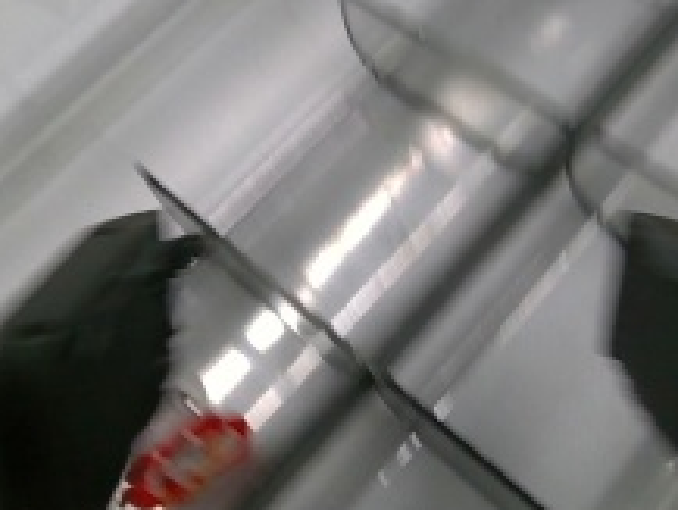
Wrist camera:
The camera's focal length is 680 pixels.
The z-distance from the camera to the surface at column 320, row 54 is 17.2 cm.
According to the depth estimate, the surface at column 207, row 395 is 14.0 cm from the camera.
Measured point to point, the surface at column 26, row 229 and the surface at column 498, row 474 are 12.0 cm apart.
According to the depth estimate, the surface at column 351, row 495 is 12.8 cm from the camera.
